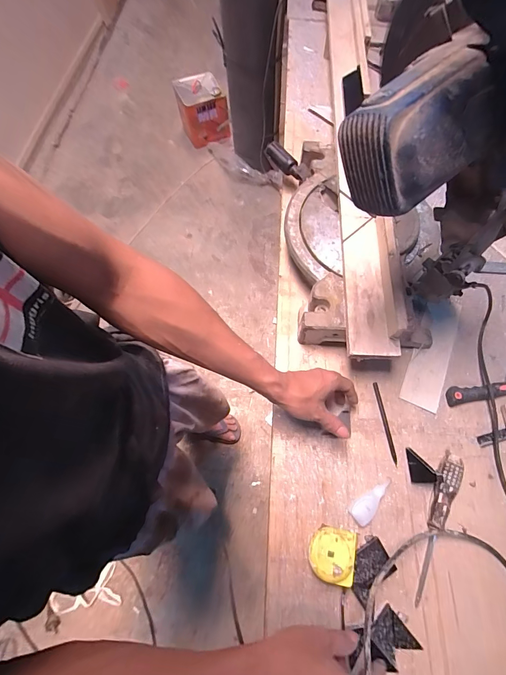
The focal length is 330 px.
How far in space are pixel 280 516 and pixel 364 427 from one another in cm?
19.7

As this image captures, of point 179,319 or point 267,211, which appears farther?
point 267,211

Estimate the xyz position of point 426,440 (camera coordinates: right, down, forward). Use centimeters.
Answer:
(30.3, 17.6, 55.8)

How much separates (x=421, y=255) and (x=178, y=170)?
1.592m

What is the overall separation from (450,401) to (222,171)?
165.8cm

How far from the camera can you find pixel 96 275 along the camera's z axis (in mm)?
339

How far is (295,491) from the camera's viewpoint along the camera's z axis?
0.540 m

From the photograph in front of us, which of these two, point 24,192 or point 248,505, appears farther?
point 248,505

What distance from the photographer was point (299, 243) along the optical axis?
622mm

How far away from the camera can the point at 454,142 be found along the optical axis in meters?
0.263

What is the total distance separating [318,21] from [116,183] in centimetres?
127.2

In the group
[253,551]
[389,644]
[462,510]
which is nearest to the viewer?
[389,644]

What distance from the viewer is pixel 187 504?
2.297 ft

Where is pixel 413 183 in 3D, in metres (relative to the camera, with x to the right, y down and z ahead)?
(0.143, -0.136, 0.271)

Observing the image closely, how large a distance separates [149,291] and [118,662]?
1.137 ft

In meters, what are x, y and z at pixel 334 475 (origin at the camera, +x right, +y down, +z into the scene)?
(0.137, 0.222, 0.546)

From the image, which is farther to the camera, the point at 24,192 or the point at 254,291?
the point at 254,291

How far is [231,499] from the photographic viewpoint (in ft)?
4.163

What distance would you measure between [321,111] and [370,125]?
729mm

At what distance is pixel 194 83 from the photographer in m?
1.672

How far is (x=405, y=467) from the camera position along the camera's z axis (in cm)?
54.4

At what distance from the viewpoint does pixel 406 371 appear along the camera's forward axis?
59.3 centimetres

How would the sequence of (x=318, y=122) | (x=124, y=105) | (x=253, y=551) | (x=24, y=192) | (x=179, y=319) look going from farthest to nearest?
(x=124, y=105) → (x=253, y=551) → (x=318, y=122) → (x=179, y=319) → (x=24, y=192)
